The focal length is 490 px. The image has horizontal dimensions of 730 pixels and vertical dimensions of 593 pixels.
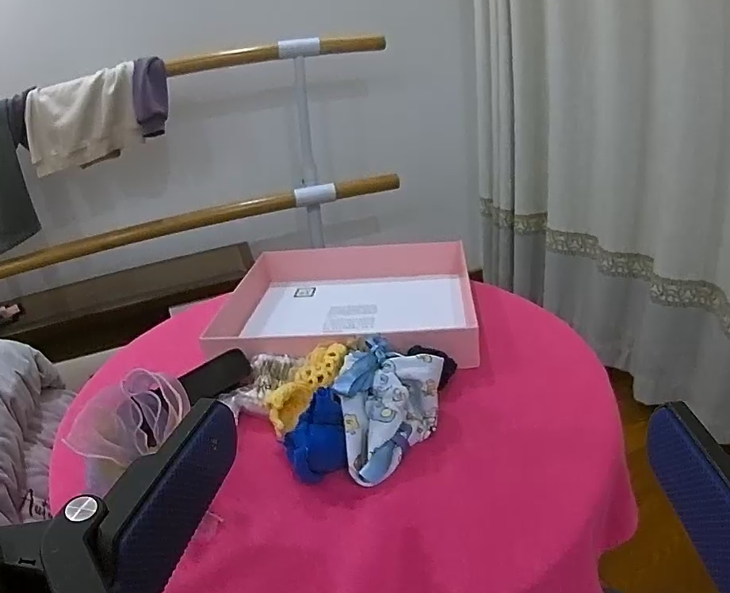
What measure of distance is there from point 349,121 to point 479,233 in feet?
2.400

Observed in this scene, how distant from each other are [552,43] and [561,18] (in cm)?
8.7

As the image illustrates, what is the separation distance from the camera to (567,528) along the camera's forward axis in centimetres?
28.0

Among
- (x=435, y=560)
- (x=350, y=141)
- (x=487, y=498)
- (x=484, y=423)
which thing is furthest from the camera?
(x=350, y=141)

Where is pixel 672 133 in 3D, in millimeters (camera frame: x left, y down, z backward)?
(-701, -374, -924)

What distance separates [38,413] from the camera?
640 millimetres

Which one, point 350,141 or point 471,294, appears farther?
point 350,141

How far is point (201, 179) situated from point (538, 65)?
117.0 cm

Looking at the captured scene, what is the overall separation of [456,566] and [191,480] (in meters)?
0.240

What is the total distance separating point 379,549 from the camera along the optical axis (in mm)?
291

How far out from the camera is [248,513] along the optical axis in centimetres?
32.9

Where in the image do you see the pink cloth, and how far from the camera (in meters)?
(445, 547), 0.287 meters

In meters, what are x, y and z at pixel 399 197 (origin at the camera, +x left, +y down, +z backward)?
(-0.129, -0.384, -1.870)

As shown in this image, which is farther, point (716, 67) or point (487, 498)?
point (716, 67)

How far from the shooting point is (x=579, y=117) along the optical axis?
1231 millimetres

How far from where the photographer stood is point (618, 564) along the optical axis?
0.857 metres

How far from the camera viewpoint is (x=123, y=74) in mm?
1121

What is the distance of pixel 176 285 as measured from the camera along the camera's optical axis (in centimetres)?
144.4
